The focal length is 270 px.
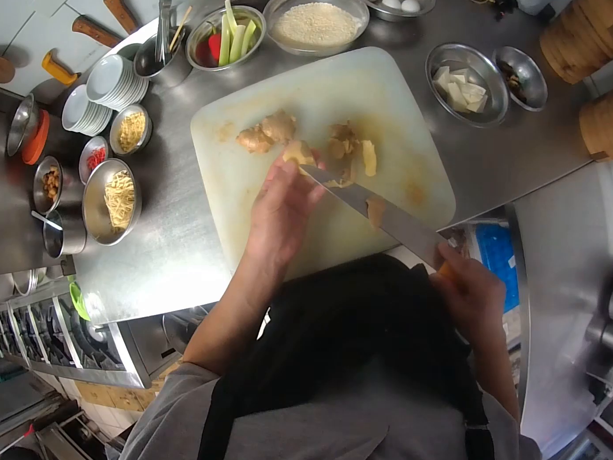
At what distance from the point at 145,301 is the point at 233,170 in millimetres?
346

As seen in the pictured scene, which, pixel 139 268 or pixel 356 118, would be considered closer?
pixel 356 118

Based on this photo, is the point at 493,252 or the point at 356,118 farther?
the point at 493,252

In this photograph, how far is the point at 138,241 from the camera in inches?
19.50

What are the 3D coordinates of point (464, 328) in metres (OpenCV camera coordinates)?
(0.199, 0.124, 0.283)

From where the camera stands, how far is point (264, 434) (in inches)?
6.64

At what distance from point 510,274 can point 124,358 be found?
123.0cm

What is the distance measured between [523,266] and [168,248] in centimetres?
72.5

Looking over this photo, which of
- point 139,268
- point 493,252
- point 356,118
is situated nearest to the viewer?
point 356,118

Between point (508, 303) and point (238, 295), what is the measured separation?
821 mm

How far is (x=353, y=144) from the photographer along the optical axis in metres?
0.410

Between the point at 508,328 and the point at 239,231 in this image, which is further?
the point at 508,328

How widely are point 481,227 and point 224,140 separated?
67.3cm

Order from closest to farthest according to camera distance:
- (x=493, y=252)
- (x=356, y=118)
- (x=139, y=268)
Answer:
1. (x=356, y=118)
2. (x=139, y=268)
3. (x=493, y=252)

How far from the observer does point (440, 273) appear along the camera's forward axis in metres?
0.321

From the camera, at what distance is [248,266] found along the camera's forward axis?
34.2cm

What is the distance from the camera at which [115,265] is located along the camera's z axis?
0.505 metres

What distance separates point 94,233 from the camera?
0.453m

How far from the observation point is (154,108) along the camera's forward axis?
48.7 centimetres

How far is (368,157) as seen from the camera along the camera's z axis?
39.9cm

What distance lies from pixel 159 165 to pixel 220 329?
0.359 m

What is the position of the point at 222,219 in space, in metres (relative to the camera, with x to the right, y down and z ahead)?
(-0.142, -0.017, 0.443)

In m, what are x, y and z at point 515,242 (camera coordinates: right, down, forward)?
(0.432, 0.031, 0.436)
